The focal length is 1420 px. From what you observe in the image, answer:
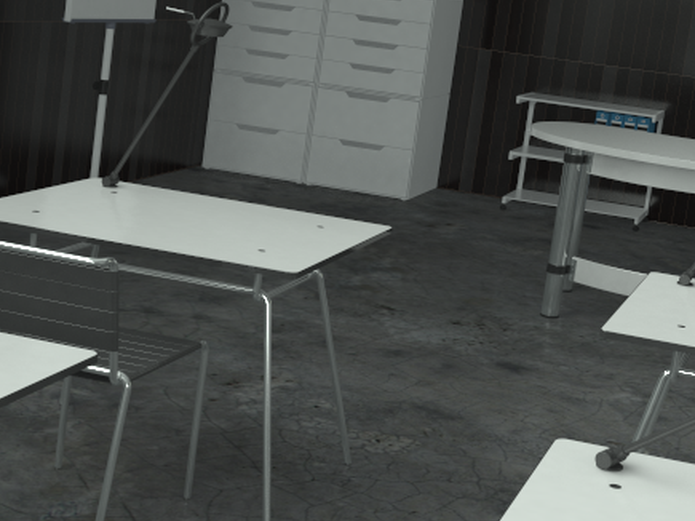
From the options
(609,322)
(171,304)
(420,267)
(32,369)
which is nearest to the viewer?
(32,369)

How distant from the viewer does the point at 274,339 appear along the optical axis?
16.6 feet

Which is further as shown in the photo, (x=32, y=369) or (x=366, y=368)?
(x=366, y=368)

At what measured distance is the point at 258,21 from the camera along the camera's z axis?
8.21 metres

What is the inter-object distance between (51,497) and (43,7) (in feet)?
11.8

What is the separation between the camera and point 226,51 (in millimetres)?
8311

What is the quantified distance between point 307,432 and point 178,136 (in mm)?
4311

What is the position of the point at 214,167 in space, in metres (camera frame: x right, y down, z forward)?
(-0.78, -0.56, 8.51)

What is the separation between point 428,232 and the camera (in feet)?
23.8

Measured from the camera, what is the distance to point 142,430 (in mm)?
4040

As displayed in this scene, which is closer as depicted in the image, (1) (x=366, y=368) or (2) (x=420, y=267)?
(1) (x=366, y=368)

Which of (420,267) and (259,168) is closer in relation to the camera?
(420,267)

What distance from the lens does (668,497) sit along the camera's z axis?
6.69ft

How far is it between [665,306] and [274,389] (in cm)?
163

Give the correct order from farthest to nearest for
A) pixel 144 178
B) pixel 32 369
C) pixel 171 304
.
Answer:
pixel 144 178 > pixel 171 304 > pixel 32 369

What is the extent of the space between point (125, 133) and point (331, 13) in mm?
1374

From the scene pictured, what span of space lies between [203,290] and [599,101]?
3.44 metres

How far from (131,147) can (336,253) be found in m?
0.81

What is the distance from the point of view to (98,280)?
9.86ft

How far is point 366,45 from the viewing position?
339 inches

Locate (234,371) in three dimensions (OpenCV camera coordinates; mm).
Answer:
(-358, 350, 4641)

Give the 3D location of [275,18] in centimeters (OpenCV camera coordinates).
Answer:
(-42, -140, 818)

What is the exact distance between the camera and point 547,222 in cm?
786
